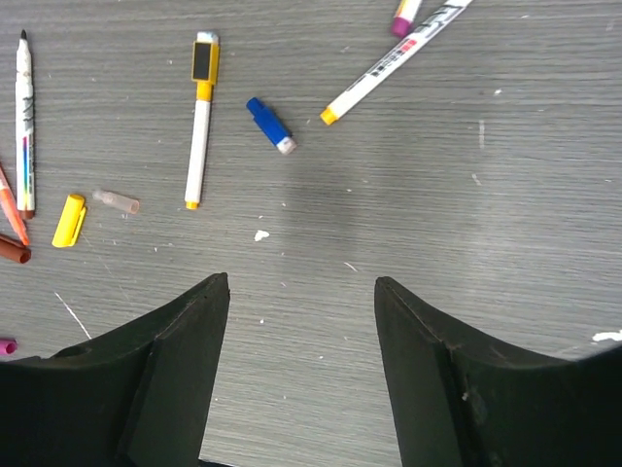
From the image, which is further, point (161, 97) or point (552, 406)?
point (161, 97)

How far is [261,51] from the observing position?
24.2 cm

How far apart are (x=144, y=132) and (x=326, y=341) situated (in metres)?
0.195

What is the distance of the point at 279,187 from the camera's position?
25.6cm

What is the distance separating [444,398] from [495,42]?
0.714ft

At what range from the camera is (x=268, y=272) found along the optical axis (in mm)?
269

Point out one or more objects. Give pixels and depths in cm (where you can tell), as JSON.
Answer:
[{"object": "yellow-ended pen", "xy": [200, 117], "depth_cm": 25.0}, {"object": "blue cap", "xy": [270, 125], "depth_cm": 23.7}, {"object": "clear cap", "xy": [118, 201]}]

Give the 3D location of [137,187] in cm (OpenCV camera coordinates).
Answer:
(-12.2, -3.7, 27.6)

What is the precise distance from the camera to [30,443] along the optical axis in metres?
0.048

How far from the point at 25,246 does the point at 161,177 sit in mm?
136

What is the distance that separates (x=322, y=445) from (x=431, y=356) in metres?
0.242

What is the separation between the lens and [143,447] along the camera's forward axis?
7.4cm

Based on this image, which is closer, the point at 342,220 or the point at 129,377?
the point at 129,377

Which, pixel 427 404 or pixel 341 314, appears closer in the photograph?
pixel 427 404

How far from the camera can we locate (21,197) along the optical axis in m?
0.285

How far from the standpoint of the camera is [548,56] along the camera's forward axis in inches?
8.39

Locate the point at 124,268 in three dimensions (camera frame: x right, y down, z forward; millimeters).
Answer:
(-138, 23, 290)

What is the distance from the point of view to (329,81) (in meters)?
0.238
